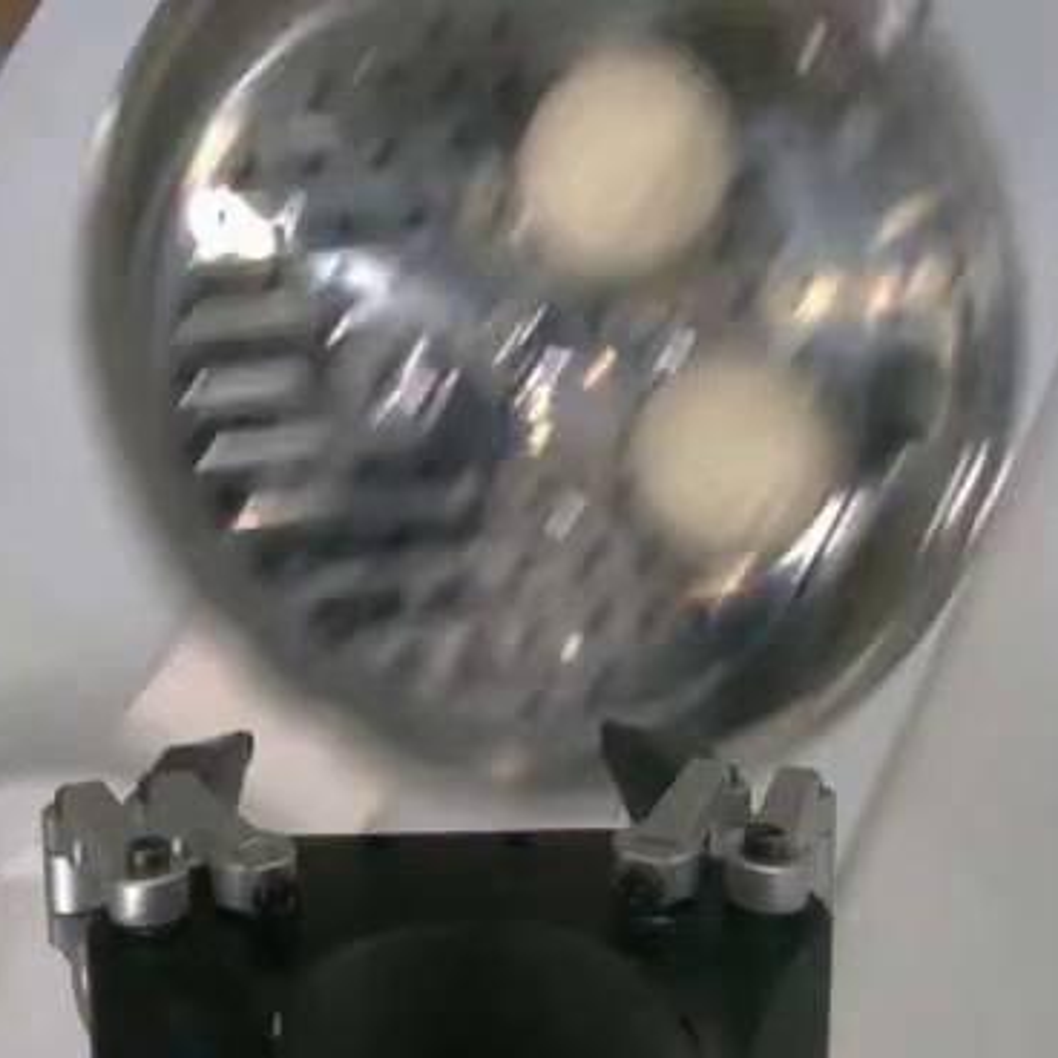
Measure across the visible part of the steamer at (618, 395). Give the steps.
True span ≈ 29.1 cm
Endpoints: (102, 395), (1016, 395)
Span in the image = 1016 − 102 = 914 px
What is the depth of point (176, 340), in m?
0.333
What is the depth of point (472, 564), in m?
0.349
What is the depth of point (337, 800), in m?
0.292
